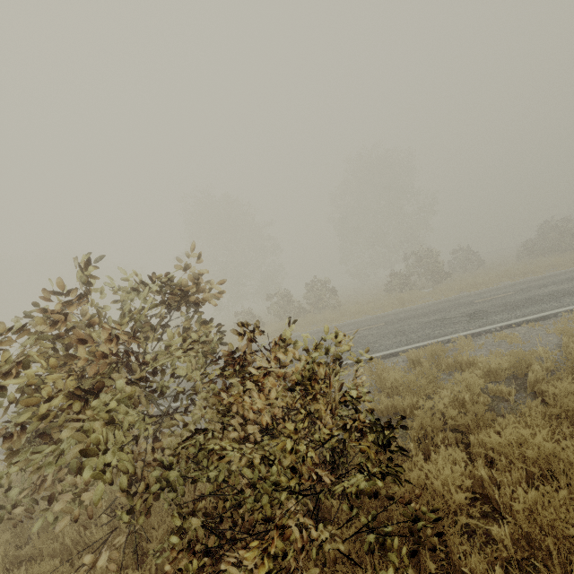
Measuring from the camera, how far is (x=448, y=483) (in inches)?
126

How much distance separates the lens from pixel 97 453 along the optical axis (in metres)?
2.38

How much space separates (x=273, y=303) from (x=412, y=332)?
1271 cm

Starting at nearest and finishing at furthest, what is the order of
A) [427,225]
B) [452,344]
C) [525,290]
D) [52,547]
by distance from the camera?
[52,547]
[452,344]
[525,290]
[427,225]

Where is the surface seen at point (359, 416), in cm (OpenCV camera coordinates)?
(65, 116, 258)

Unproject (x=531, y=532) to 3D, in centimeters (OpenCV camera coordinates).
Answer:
(209, 210, 246)

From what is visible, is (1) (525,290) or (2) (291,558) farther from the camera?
(1) (525,290)

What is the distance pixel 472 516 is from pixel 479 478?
0.43 meters

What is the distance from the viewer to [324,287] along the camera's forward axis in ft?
75.8

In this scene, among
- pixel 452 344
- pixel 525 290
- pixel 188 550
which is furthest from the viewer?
pixel 525 290

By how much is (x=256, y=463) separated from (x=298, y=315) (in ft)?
65.5

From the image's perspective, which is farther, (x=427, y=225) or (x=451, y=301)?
(x=427, y=225)

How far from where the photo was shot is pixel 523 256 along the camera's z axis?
27.1 m

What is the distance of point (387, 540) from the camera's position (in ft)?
7.99

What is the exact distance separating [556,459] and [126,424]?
4.53 m

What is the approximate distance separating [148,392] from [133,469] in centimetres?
123

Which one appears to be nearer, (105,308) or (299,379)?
(299,379)

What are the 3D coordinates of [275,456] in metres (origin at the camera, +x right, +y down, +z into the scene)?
(-0.10, 1.57, 2.65)

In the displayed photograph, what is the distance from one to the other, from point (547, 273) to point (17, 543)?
80.0 ft

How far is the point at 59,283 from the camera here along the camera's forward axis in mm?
3305

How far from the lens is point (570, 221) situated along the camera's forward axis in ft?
85.6
